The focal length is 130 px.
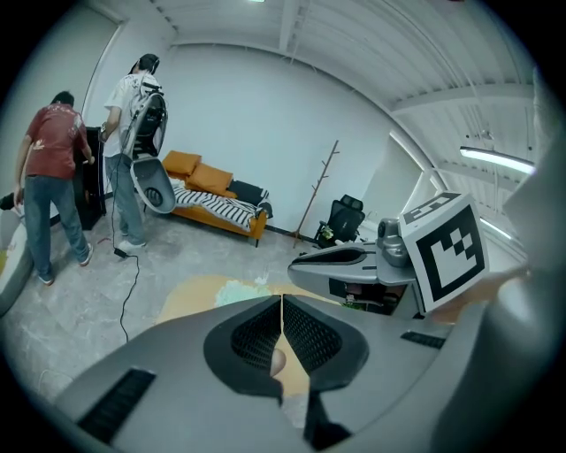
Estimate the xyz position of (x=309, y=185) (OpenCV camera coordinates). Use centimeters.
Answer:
(42.0, -67.7, 205.0)

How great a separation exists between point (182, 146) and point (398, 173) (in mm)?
3869

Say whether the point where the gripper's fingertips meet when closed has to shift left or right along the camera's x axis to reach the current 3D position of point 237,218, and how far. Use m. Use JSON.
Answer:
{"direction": "left", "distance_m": 0.519}

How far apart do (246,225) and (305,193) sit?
112.3cm

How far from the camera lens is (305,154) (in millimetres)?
1843

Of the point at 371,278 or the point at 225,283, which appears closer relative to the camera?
the point at 371,278

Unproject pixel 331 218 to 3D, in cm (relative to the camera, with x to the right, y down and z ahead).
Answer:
(68.6, -13.9, 182.5)

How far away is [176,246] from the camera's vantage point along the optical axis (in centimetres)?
117.8

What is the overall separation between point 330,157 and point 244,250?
1.746 m

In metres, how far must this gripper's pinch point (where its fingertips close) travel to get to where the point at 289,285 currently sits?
0.674

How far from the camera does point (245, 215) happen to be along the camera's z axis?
154.1 cm

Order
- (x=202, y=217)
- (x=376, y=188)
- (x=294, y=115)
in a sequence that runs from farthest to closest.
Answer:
(x=376, y=188) → (x=294, y=115) → (x=202, y=217)

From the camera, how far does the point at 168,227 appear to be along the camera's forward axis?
4.412 feet

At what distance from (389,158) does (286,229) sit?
2379mm

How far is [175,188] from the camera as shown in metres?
1.476

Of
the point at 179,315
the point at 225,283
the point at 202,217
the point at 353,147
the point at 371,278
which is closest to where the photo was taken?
the point at 371,278

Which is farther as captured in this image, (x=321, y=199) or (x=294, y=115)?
(x=321, y=199)

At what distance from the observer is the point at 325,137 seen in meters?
1.750

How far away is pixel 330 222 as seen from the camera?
1799mm

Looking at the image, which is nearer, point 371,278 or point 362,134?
point 371,278

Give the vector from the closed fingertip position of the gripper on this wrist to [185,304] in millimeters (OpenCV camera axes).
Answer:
(-384, 244, 299)

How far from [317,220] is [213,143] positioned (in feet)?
6.829

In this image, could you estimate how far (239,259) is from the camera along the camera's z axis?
1.407 metres

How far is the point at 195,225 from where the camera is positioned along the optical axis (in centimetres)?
161.2

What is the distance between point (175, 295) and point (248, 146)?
1951 mm

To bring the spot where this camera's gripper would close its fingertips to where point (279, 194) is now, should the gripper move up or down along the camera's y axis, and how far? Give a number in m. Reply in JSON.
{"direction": "up", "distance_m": 0.585}

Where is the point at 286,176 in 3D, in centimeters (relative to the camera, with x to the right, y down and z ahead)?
(5.3, -78.5, 196.4)
